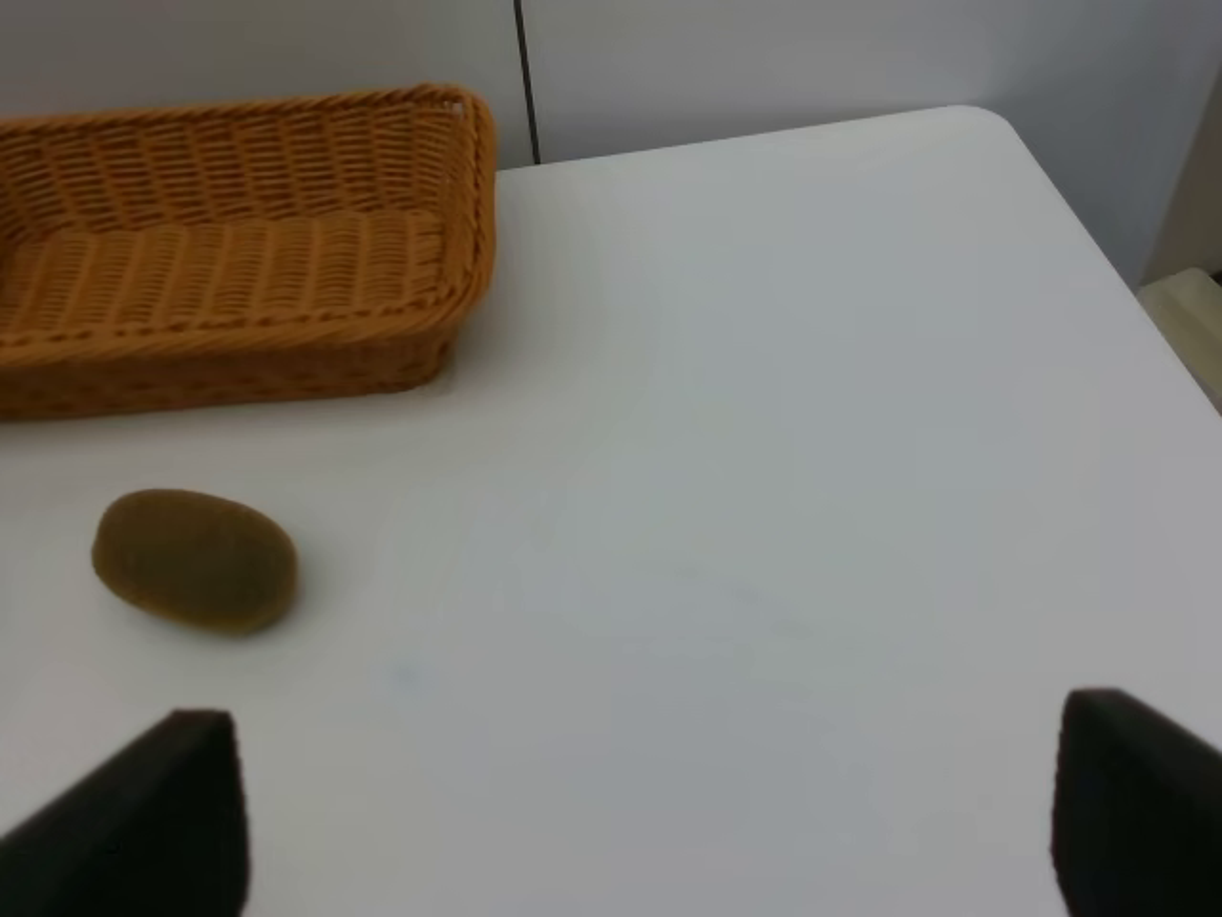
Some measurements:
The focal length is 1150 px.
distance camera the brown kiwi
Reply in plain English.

Estimated at 430mm.

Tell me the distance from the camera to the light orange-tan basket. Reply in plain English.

502mm.

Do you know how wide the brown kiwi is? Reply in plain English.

About 49mm across.

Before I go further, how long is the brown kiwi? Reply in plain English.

I'd say 76mm.

